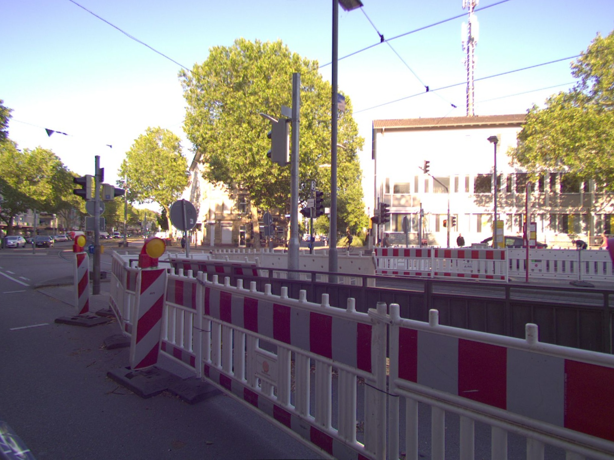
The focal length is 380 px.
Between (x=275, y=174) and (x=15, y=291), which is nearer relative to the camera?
(x=15, y=291)

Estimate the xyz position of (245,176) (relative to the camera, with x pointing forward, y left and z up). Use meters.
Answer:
(34.88, 5.69, 4.79)

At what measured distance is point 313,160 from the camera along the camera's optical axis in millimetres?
37141

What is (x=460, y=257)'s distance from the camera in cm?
1182

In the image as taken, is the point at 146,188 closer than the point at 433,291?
No

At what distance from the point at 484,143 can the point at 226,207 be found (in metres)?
33.1

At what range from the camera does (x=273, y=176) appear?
116ft

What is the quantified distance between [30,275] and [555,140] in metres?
33.5

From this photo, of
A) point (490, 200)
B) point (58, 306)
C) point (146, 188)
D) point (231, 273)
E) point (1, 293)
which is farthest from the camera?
point (146, 188)

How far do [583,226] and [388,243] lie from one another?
26544mm

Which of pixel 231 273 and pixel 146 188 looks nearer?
pixel 231 273

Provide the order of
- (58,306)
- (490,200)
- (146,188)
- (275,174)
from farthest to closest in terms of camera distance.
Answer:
(146,188) → (490,200) → (275,174) → (58,306)

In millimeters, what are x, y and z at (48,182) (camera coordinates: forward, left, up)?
(68106, 47159, 8423)

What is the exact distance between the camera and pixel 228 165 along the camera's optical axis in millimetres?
35466

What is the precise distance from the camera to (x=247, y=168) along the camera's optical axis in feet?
117

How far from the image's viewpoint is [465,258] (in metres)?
11.7

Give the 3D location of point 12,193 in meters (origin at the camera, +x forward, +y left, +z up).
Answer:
(59.44, 47.01, 5.72)

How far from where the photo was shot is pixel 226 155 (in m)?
38.6

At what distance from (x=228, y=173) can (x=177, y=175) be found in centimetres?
2557

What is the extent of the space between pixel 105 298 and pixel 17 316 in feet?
6.72

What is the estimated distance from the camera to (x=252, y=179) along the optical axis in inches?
1464

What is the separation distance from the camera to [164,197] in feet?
191

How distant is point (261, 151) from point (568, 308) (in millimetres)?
29202
